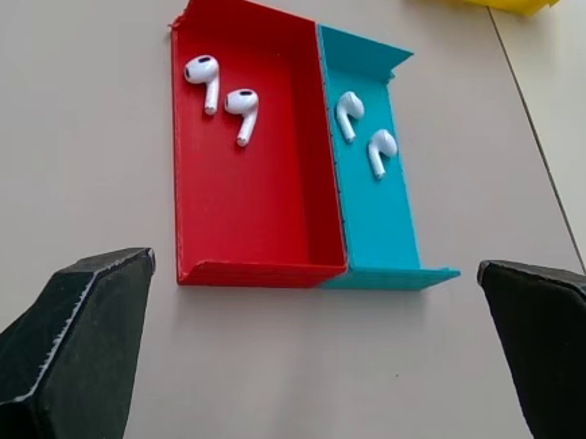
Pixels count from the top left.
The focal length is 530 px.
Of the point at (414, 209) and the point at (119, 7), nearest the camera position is the point at (119, 7).
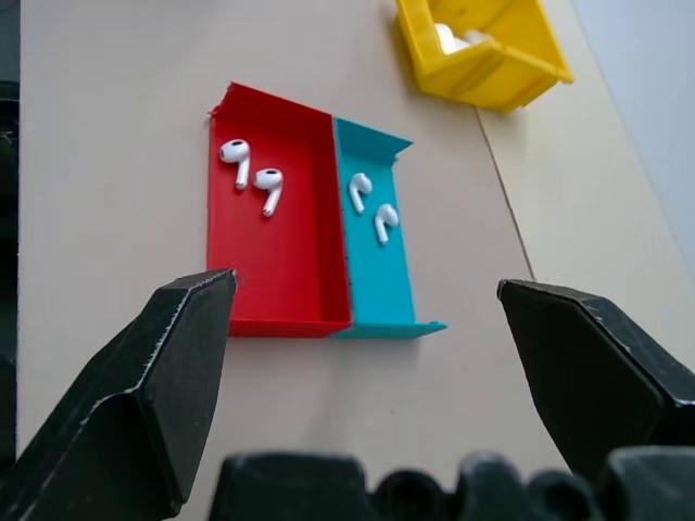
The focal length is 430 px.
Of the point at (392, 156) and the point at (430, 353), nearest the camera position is the point at (430, 353).
